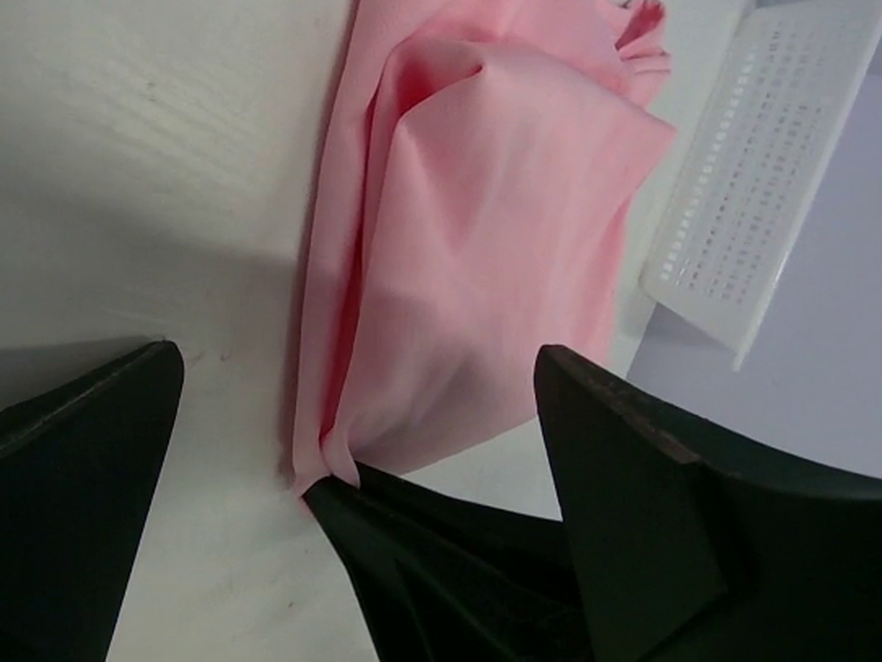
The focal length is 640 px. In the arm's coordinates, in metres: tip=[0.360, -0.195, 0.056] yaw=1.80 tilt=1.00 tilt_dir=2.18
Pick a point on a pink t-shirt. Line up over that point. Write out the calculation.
Pink t-shirt: at (492, 145)
Where the gripper would land: (246, 304)
Offset right in the image: about 0.072 m
Offset up in the image: about 0.028 m
Image right, in the arm's axes = (cos(yaw), sin(yaw)) = (cos(1.80), sin(1.80)) = (-0.227, 0.974)
Image up, in the arm's axes = (-sin(yaw), cos(yaw)) = (-0.974, -0.227)
Move = offset right * image right + offset up * image up = 0.072 * (-0.227, 0.974) + 0.028 * (-0.974, -0.227) = (-0.044, 0.064) m
Goal = tip + move = (0.360, -0.195) + (-0.044, 0.064) = (0.316, -0.131) m
Length of the move = sqrt((-0.044)^2 + 0.064^2) = 0.078 m
Lined up before moving (within 0.02 m)? 0.078 >= 0.02, so no
